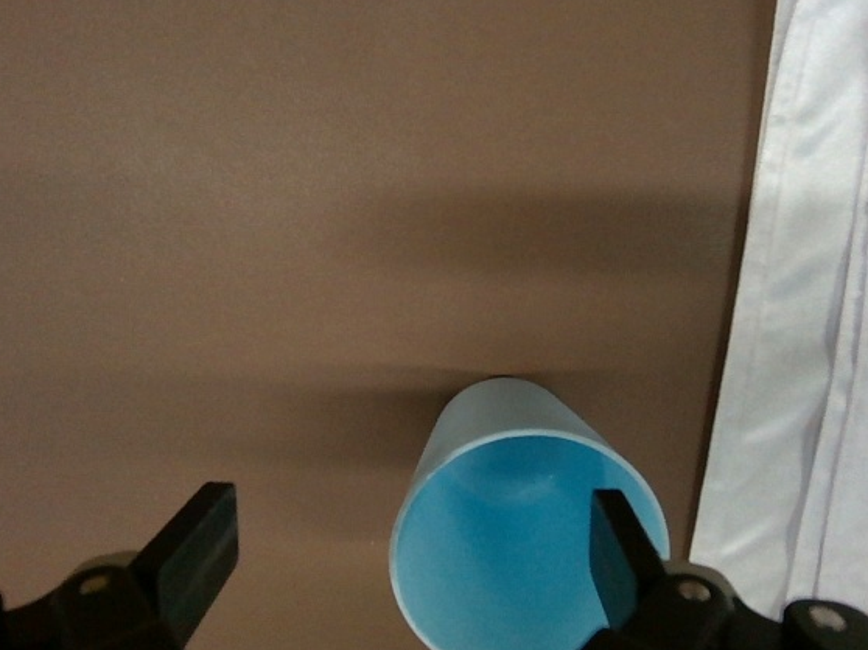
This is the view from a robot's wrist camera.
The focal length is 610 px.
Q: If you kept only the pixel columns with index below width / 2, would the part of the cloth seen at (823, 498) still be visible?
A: No
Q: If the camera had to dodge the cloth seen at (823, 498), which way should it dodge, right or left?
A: Left
